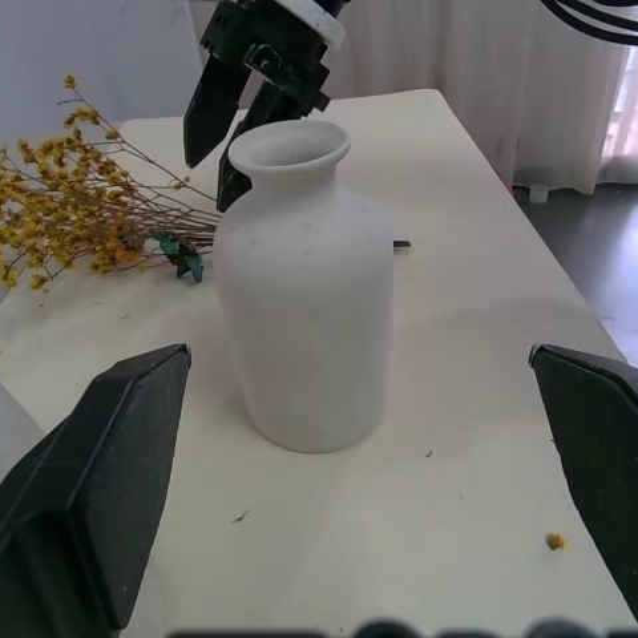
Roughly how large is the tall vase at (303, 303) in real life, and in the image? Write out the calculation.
Actual size: about 15.2 cm
Endpoints: (303, 120), (303, 451)
Size in the image = 451 - 120 = 331 px
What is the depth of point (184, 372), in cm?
10.0
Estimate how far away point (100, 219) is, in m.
0.358
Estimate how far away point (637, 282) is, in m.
1.442
